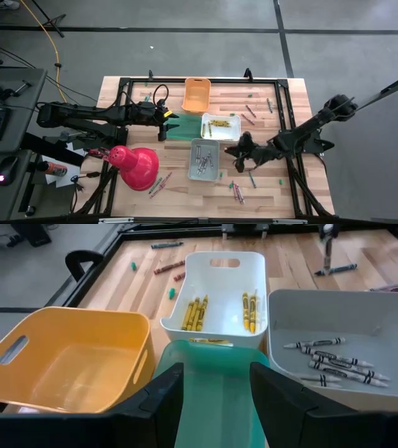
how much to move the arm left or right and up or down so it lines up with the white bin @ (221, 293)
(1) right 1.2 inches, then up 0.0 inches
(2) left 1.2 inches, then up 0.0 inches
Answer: 1
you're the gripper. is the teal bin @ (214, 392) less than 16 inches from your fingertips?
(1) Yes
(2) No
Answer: 1
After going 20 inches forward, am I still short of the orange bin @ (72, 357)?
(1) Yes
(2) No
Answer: 2
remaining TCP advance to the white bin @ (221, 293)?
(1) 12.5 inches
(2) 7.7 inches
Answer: 1
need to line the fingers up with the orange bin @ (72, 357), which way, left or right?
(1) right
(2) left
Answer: 2
